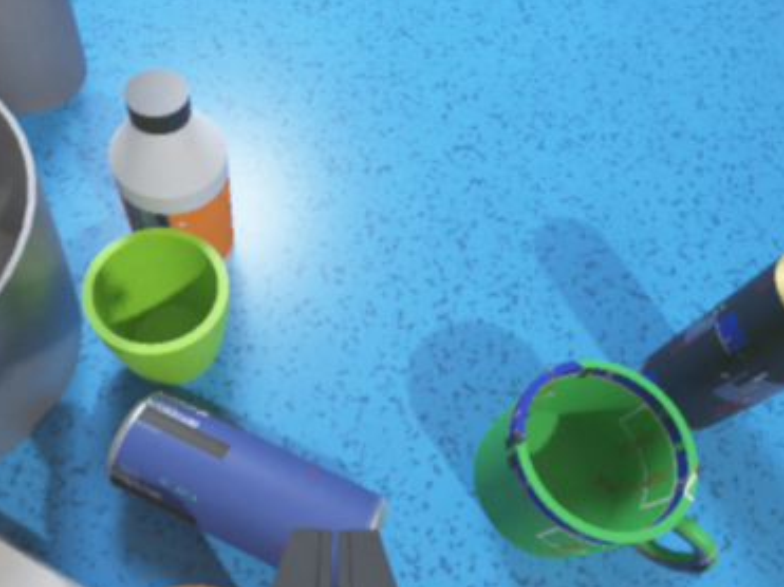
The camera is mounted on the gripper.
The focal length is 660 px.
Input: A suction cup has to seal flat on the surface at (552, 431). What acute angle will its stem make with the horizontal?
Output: ~90 degrees
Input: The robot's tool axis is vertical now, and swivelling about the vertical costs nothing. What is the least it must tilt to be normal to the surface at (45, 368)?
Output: ~84 degrees
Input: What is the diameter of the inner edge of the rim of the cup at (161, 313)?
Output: ~0.06 metres
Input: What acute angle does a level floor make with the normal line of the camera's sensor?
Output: ~60 degrees
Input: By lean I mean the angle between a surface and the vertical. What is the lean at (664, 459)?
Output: ~0 degrees
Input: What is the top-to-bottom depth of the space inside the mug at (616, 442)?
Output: ~0.07 metres
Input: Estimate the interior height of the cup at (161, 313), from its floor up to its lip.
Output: ~0.07 metres
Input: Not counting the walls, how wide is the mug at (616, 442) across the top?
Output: ~0.08 metres
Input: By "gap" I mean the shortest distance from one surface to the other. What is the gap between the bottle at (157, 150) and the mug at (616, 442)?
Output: ~0.19 metres
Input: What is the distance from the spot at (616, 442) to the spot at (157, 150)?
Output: ~0.29 metres
